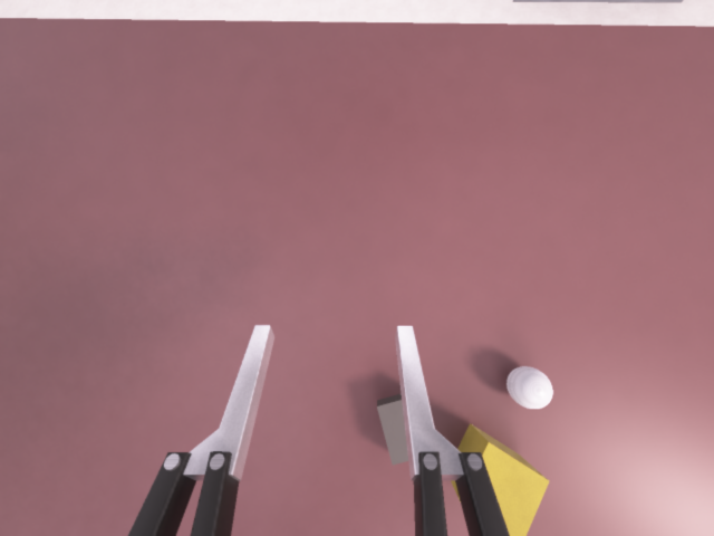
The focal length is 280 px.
Q1. Are the camera and the cube at <508, 479> less than 0.24 metres apart? Write 1 for yes and 0 for no.
A1. 1

Q2. How far does the camera sit from the ball at <529, 388>?
A2. The range from the camera to the ball at <529, 388> is 0.196 metres.

Q3. Camera distance of the block at <394, 428>?
A3. The z-distance from the camera to the block at <394, 428> is 0.204 metres.

Q4. Point <169, 6> is further than point <86, 271> by how much?
A4. Along the optical axis, point <169, 6> is offset behind point <86, 271> by 1.374 metres.

Q5. Does point <444, 42> fall at a range of less than 0.57 metres from the camera? Write 1 for yes and 0 for no.
A5. 1

Q6. Estimate depth: point <617, 479>.
A6. By my estimate, point <617, 479> is 0.202 metres from the camera.

Q7. How far away does point <162, 231> sit from the point where this was shot?
A7. The distance from the camera to point <162, 231> is 0.281 metres.

